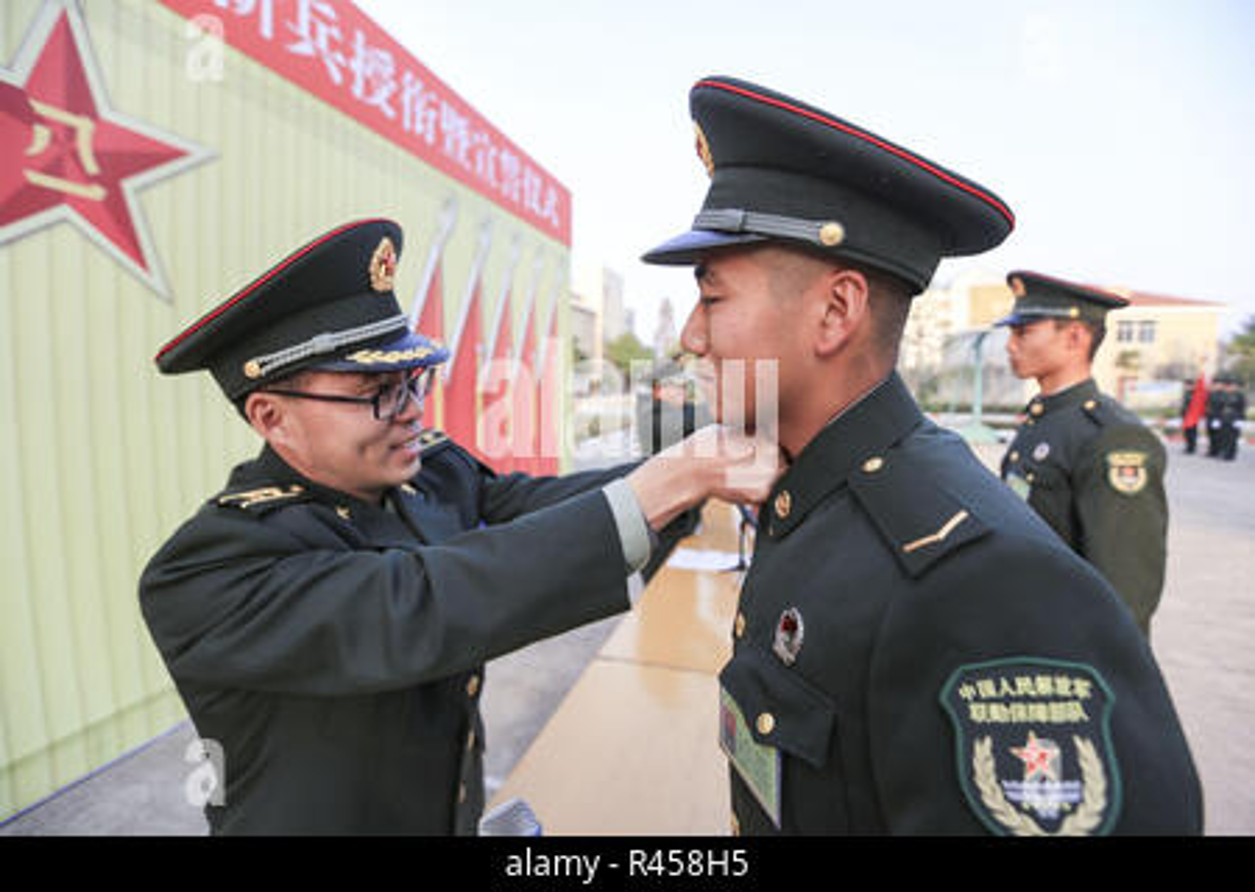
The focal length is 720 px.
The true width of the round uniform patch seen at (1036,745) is 103 millimeters.
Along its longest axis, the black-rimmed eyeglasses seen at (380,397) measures 159 millimeters.
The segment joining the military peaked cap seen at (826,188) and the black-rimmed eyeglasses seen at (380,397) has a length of 437 millimeters.
